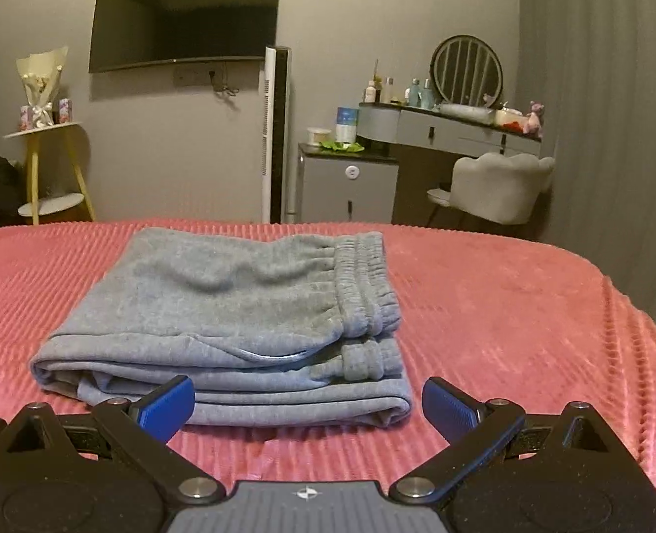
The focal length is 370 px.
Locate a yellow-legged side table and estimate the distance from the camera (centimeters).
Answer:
(52,205), 160.3 centimeters

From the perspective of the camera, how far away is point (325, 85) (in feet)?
5.938

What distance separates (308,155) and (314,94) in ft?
1.615

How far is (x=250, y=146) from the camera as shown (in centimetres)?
196.6

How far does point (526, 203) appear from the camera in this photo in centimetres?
152.6

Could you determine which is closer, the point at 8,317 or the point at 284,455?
the point at 284,455

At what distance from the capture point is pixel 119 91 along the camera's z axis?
1.686 m

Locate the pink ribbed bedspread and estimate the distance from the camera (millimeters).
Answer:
(524, 313), 482 millimeters

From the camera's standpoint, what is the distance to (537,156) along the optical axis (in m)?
1.757

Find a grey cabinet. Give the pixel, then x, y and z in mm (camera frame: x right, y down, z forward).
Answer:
[347,180], at (89, -381, 1630)

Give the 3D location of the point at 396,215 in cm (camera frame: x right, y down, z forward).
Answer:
(33.8, -25.4, 181.0)

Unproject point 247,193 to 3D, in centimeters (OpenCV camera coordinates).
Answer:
(-45.3, -41.9, 206.7)

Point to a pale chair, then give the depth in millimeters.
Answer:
(496, 185), 1465 millimeters

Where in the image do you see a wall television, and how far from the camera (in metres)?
[184, 15], 1.518 metres

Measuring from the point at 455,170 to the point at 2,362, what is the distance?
5.428 ft

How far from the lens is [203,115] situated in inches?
72.83

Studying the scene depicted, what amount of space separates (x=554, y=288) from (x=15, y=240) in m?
1.017

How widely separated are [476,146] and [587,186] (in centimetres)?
58.5

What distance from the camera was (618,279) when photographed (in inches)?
48.38

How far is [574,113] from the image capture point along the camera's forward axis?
4.764 feet

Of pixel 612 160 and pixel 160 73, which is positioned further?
pixel 160 73

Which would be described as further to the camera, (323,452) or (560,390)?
(560,390)
